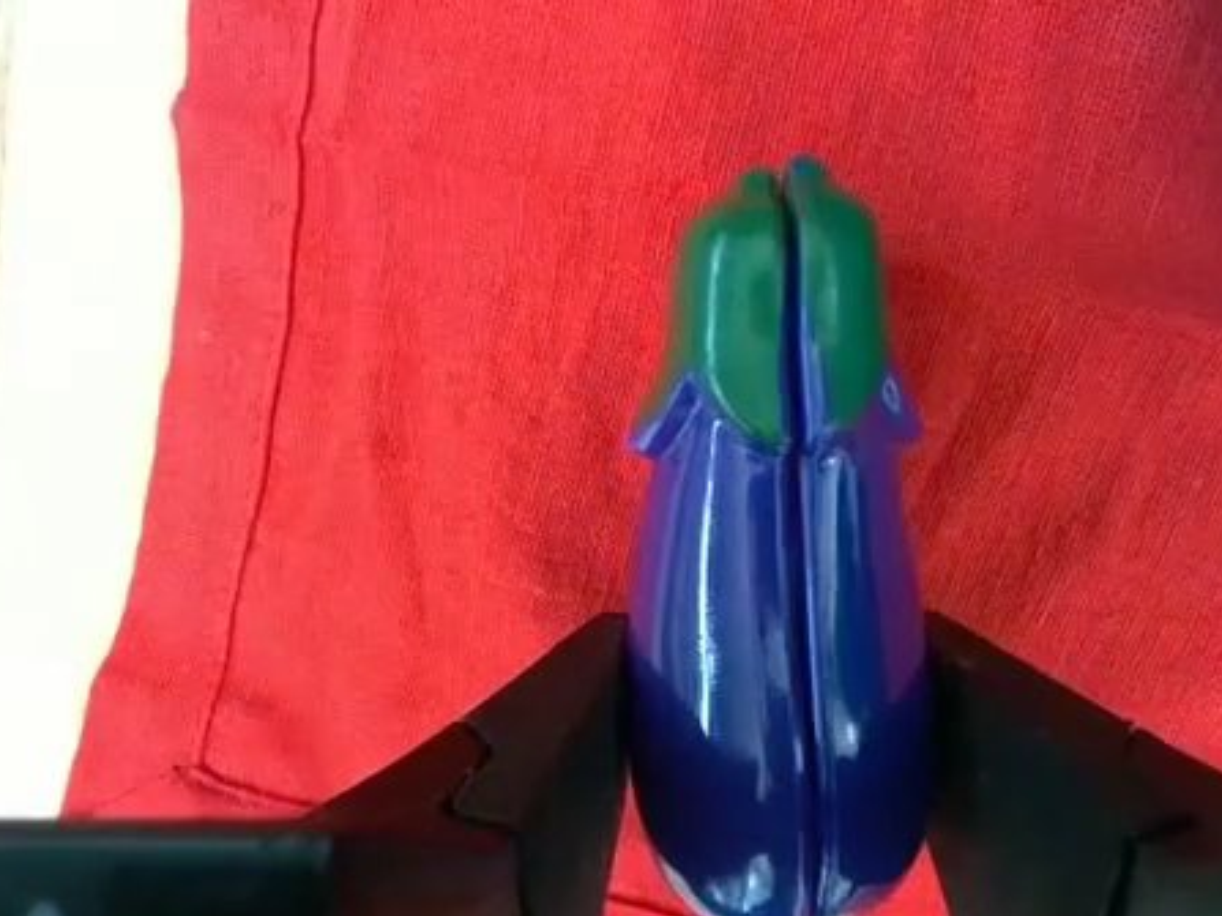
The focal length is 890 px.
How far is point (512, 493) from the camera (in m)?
0.104
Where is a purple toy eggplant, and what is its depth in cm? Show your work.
Pixel: (783, 630)
Edges: (638, 549), (911, 549)
Size in pixels = 911 - 638 = 273 px
Actual size ≈ 2.7 cm
Distance from the camera = focal length * actual size / size in pixels = 890 * 2.7 / 273 = 8.8 cm
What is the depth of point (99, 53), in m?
0.105
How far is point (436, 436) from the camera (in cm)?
10.4
